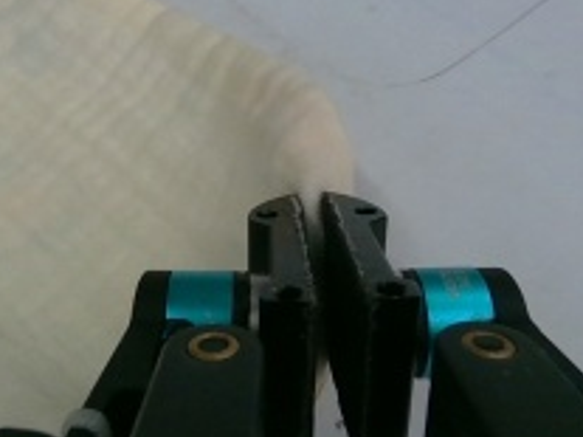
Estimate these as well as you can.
viewer distance to the spot at column 488, row 351 ... 3 inches
the spot at column 367, row 210 range from camera ... 4 inches
the spot at column 285, row 23 depth ... 7 inches
range the spot at column 367, row 210 to the spot at column 437, row 139 ... 2 inches
nearer the camera, the spot at column 283, row 215 or the spot at column 437, row 139 ... the spot at column 283, row 215
the spot at column 263, row 69 camera depth ... 6 inches
